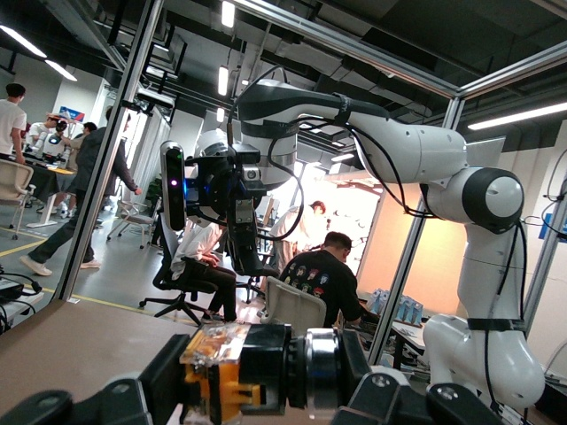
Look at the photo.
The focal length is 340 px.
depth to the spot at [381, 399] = 102 mm
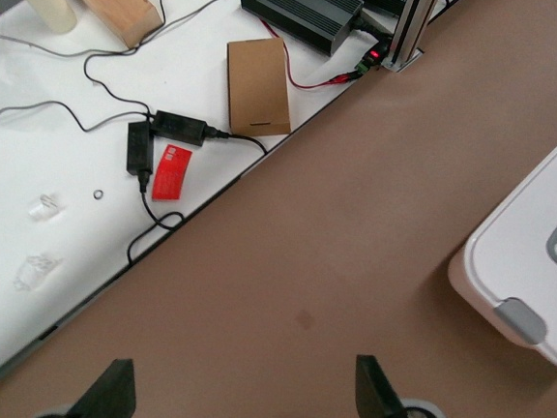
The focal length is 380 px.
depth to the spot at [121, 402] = 133 mm
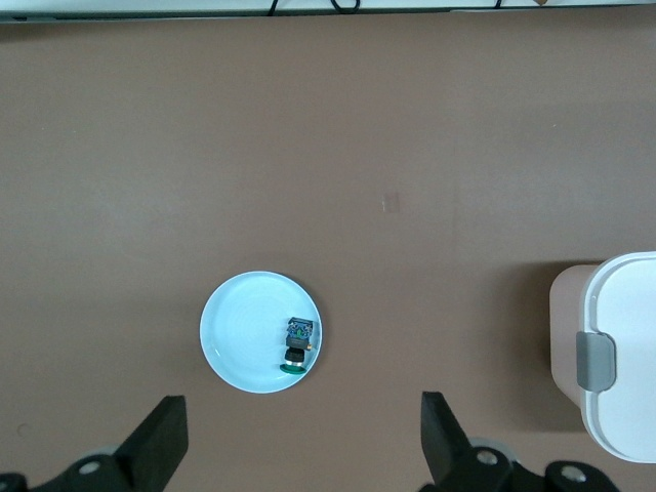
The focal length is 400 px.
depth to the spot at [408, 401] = 604 mm
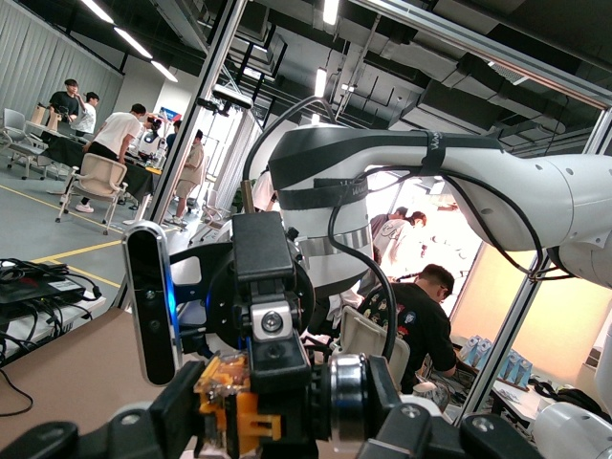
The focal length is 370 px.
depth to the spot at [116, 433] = 106 mm
